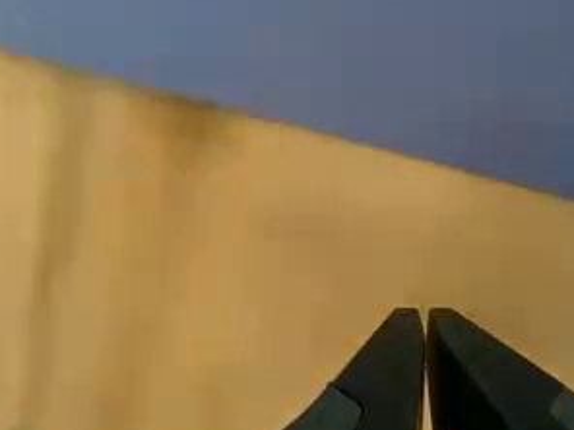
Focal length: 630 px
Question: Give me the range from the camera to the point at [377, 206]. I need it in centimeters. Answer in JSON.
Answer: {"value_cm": 11.7}

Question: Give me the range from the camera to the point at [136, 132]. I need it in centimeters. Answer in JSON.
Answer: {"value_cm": 13.0}

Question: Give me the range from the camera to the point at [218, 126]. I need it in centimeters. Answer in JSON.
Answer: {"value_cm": 12.5}

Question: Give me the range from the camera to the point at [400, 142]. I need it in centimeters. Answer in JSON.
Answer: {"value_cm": 11.5}

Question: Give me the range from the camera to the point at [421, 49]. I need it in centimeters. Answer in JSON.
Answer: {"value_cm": 11.3}

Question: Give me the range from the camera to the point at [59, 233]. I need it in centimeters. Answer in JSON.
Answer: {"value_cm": 13.7}

